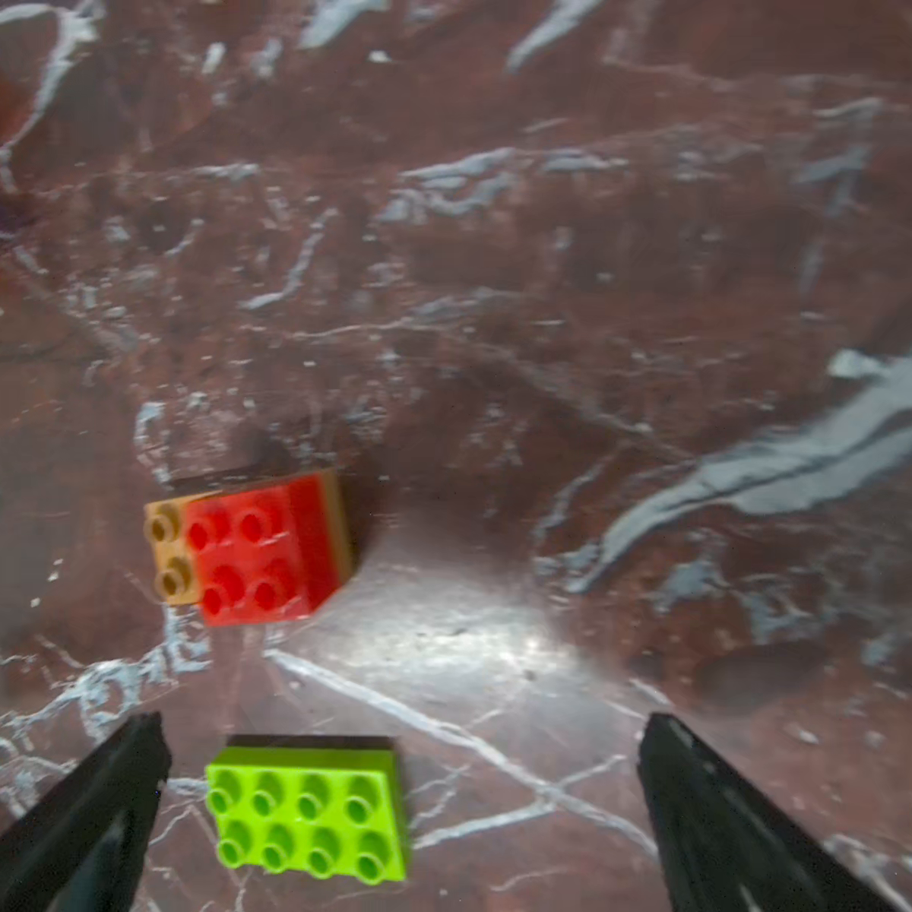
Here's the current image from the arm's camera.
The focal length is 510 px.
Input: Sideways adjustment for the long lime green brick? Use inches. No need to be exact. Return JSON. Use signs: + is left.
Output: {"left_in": 1}
